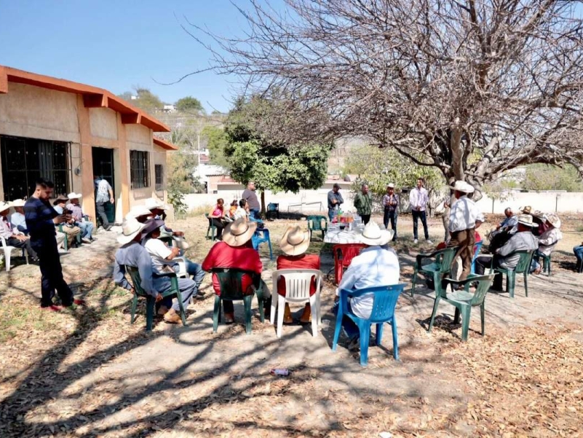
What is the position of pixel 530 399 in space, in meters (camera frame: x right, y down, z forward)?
(1.98, 1.49, 3.67)

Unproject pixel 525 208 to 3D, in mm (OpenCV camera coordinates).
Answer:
(4000, -174, 7577)

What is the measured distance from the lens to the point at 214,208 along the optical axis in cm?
1156

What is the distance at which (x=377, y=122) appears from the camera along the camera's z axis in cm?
579

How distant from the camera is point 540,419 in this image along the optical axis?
336cm

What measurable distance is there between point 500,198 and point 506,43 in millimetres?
20998

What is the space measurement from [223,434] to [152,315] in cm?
240

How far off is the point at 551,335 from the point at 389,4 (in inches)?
162

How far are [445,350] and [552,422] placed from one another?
138 cm

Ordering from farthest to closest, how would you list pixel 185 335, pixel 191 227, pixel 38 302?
pixel 191 227 → pixel 38 302 → pixel 185 335

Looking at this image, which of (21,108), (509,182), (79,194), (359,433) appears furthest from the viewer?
(509,182)

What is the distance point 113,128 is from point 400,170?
13124 millimetres

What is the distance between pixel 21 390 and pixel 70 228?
6.77 metres

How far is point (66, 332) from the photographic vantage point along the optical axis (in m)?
5.24

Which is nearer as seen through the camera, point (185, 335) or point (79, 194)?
point (185, 335)

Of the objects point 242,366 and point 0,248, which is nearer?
point 242,366

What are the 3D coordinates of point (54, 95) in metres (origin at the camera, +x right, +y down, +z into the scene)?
(-5.54, -2.87, 10.65)

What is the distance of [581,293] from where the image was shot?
278 inches

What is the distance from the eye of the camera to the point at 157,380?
4.02 metres

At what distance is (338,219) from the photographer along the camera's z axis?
9.75 metres

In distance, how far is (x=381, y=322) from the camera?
4393 mm

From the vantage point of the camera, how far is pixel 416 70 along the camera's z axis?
5222 millimetres

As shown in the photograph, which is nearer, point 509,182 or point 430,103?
point 430,103
